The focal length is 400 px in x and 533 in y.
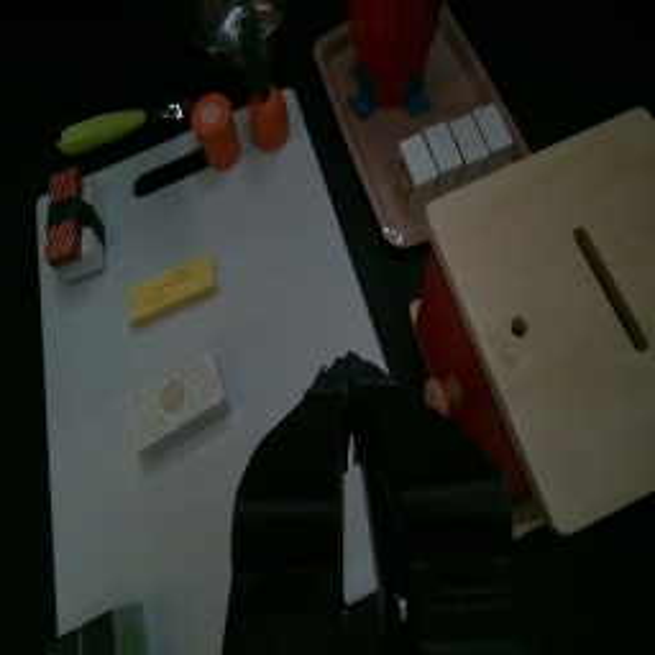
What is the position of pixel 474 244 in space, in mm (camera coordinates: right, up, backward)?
(80, 34, -222)

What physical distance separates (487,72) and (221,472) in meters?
0.379

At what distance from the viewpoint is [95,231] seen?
13.93 inches

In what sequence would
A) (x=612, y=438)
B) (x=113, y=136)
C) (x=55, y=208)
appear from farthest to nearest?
(x=113, y=136) > (x=55, y=208) > (x=612, y=438)

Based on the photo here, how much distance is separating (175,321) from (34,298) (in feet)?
0.462

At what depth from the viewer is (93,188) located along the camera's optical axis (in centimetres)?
36.4

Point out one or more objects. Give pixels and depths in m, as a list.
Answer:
- yellow-green stick [106,131]: 0.396 m
- egg [175,290]: 0.335 m
- white board [195,512]: 0.287 m
- rice [182,402]: 0.292 m

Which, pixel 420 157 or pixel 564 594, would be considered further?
pixel 420 157

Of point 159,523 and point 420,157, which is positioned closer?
point 159,523

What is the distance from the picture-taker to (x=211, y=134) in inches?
13.87

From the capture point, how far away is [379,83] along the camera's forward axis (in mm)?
372

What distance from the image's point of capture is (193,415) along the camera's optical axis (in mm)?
289

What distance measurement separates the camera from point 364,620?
0.256m

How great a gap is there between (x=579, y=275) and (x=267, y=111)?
0.271m

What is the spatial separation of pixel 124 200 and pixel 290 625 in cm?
39.3

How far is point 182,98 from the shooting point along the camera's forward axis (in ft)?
1.392

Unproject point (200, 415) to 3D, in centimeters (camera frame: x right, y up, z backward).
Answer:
(-9.4, -4.9, -29.1)

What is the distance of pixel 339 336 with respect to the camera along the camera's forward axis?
0.322 metres
